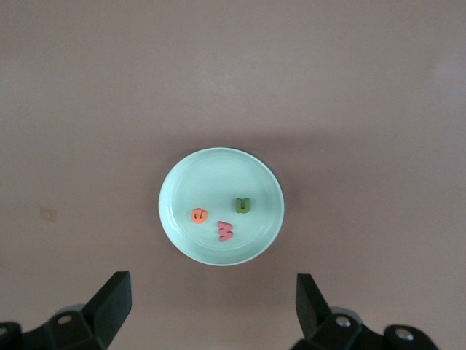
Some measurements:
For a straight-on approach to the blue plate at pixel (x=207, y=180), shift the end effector 1.2 in to the left and 0.7 in up.
